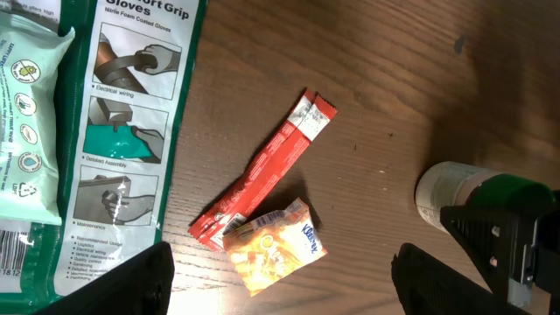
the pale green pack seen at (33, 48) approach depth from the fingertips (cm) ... 9.7
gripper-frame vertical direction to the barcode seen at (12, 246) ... down
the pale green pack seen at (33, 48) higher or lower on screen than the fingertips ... higher
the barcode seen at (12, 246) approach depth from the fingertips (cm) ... 7.4
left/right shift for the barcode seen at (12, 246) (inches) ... left: 7.2
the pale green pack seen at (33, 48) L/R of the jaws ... left
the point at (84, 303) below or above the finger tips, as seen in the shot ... below
